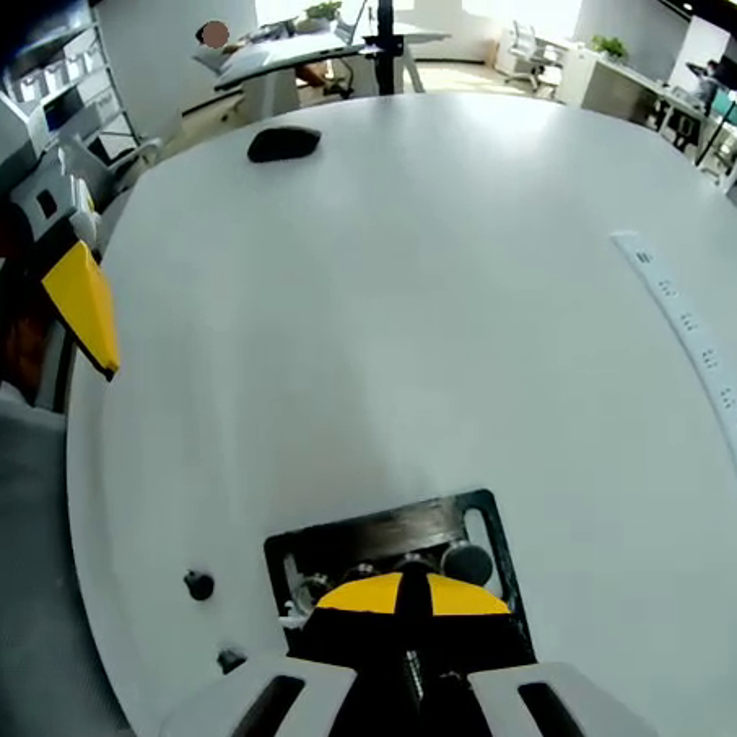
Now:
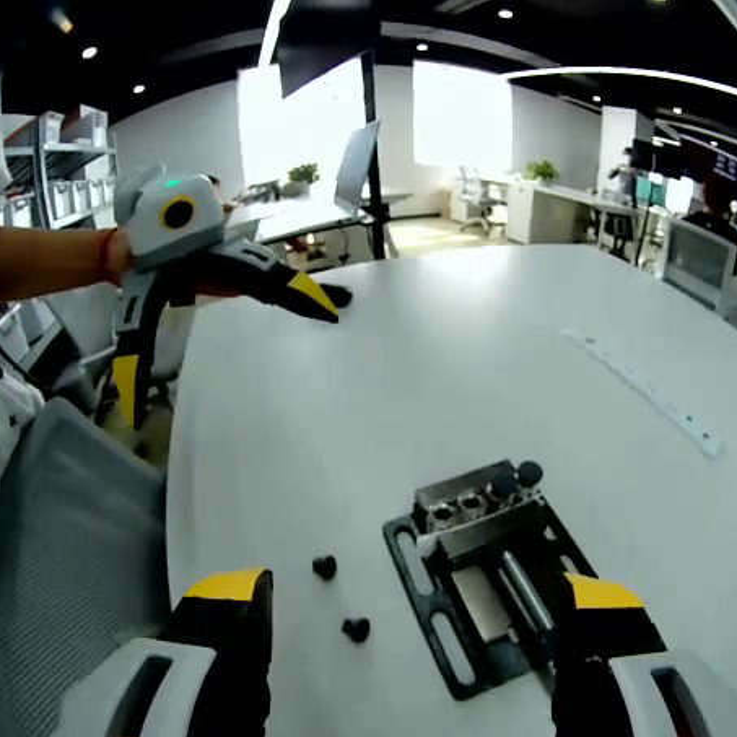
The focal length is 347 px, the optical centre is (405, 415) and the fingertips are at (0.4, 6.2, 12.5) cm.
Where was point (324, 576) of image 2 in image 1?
[197, 597]
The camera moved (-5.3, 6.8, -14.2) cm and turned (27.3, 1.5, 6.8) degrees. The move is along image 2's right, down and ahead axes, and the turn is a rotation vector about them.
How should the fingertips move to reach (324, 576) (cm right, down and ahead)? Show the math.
Match in image 1: (197, 597)
Lens distortion: too large to triangulate
Depth ≈ 23.1 cm
Right of the camera ≈ -6.0 cm
Down from the camera ≈ 11.9 cm
From the fingertips = (right, down, depth) − fingertips = (-6.0, 11.9, 23.1) − (0.4, 6.2, 12.5) = (-6.4, 5.7, 10.6) cm
Between the fingers? no
